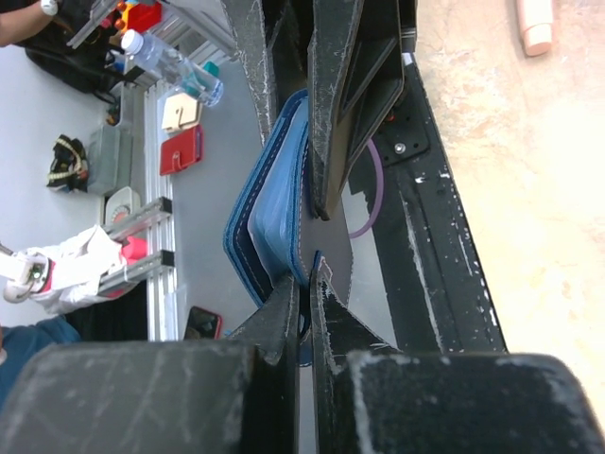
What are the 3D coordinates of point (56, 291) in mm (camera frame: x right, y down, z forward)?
(-553, 128, 801)

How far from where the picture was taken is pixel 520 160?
1.309ft

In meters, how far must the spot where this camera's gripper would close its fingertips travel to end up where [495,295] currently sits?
0.31

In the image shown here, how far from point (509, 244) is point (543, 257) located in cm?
3.3

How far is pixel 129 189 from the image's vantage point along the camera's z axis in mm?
2298

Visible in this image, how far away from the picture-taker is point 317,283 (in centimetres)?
12.3

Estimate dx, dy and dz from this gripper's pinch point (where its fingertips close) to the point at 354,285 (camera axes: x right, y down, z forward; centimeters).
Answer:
(5.8, 4.9, 32.6)

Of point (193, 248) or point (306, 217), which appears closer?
point (306, 217)

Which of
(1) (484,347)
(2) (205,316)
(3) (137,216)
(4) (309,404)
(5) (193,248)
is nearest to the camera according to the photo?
(4) (309,404)

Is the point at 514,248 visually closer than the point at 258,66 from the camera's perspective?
No

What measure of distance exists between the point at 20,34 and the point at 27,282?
1.06 m

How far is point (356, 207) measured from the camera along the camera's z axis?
0.50m

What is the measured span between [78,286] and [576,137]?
2.960 feet

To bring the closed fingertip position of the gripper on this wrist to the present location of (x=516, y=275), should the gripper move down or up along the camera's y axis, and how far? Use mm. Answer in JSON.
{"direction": "down", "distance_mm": 26}

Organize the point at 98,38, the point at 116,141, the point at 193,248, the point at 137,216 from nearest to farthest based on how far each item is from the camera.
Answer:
the point at 193,248 → the point at 137,216 → the point at 98,38 → the point at 116,141

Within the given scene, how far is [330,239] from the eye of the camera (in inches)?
6.75

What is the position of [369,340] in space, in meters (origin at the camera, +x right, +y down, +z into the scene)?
(0.013, 0.023, 0.079)

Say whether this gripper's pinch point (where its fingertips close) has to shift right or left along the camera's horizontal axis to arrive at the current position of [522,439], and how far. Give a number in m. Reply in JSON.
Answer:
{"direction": "right", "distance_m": 0.018}

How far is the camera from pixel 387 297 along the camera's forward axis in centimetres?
44.9

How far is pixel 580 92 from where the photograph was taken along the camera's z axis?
0.38 meters

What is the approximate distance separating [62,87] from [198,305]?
8.323 feet

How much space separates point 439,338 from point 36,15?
5.457 feet

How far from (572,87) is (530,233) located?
0.520ft

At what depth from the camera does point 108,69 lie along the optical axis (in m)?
1.70

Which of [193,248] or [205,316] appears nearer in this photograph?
[205,316]

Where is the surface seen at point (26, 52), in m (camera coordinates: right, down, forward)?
(-1.729, -1.101, 2.247)

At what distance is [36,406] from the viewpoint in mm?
30
